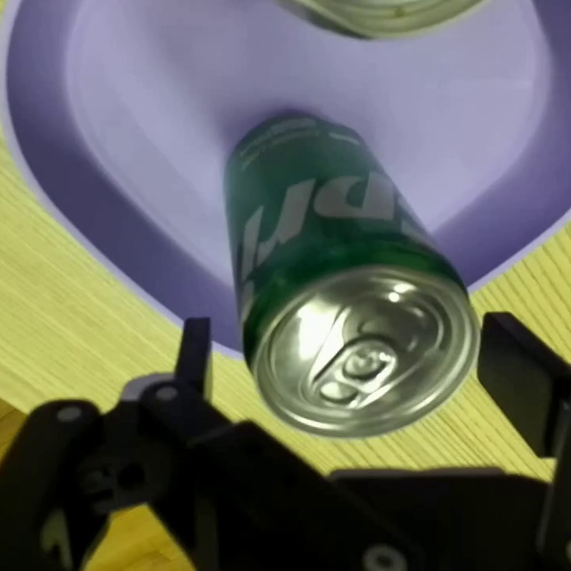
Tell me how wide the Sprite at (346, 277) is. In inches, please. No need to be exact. Around 2in across.
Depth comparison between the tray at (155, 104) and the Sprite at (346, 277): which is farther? It would be the tray.
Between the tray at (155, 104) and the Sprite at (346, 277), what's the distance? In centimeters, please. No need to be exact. Just about 12cm.
